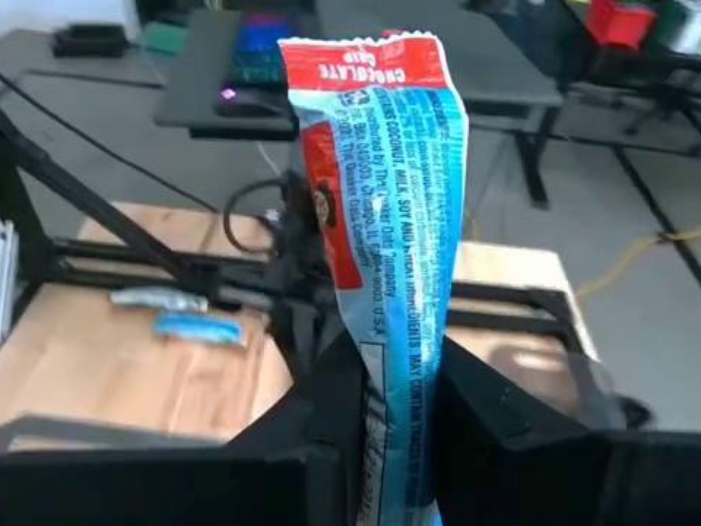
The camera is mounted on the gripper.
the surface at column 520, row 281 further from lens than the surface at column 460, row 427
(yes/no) Yes
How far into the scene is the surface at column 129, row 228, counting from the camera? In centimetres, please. 60.1
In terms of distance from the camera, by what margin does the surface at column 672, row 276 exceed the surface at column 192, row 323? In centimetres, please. 158.0
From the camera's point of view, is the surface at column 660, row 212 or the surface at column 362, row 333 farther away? surface at column 660, row 212
